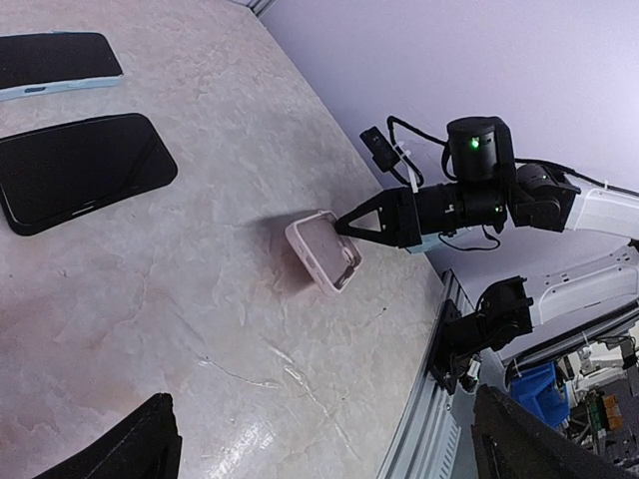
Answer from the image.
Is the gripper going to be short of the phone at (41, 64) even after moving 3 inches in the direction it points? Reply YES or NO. YES
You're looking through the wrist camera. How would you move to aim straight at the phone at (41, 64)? You'd go 9.2 inches left and 5.1 inches up.
